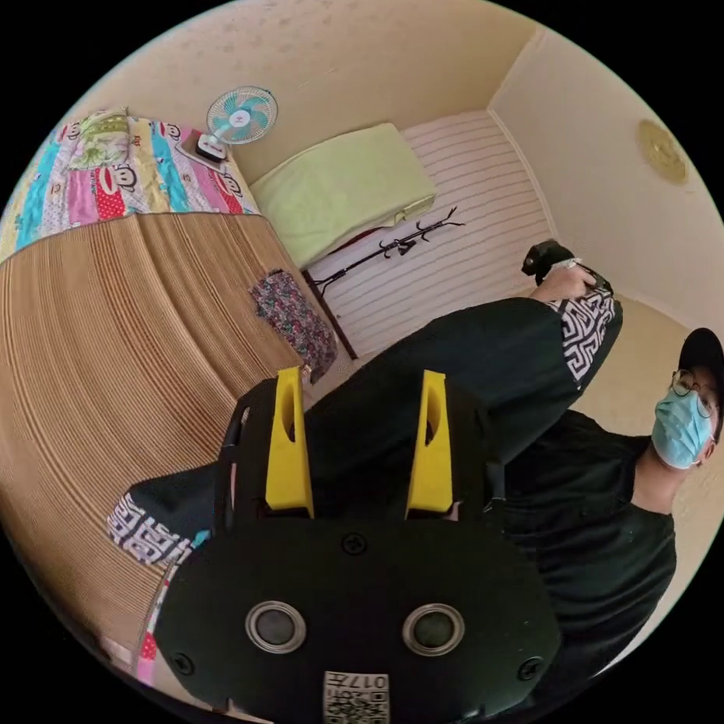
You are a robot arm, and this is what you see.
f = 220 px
- Find the depth of the point at x=373, y=184. (Unit: cm)
- 161.0cm
- Quick check: how far is the point at x=173, y=382 from the point at x=373, y=184, in cm?
- 211.7cm
- How far is the point at x=313, y=307 from me, looking through this camera, in cm?
- 108.7cm
- distance from camera to the point at x=438, y=264, in cm?
- 212.9cm
- What depth does the camera see the point at x=209, y=239 at, in cm?
- 63.7cm
